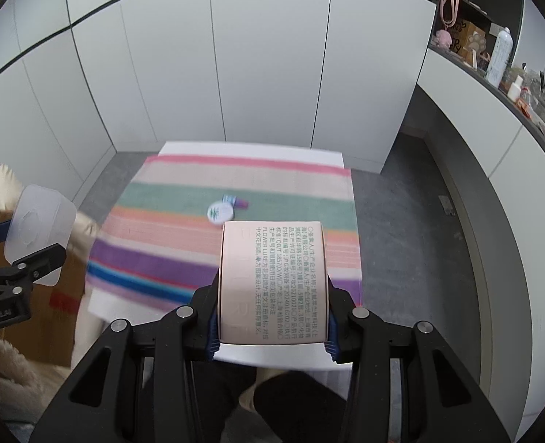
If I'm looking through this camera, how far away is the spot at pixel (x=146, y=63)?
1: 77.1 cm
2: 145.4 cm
1
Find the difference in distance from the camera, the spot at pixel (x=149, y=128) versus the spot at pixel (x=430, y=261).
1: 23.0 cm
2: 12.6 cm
1
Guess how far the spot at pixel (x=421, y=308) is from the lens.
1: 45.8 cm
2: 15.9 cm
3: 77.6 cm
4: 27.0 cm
3
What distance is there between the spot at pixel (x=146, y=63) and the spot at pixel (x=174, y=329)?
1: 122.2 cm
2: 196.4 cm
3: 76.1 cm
1
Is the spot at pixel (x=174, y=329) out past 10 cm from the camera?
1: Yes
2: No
2
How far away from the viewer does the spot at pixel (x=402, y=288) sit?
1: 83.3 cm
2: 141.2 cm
1
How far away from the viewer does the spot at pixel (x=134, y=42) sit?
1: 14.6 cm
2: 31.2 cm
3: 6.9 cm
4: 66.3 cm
4
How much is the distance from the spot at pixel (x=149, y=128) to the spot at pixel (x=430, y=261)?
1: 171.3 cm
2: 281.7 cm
1
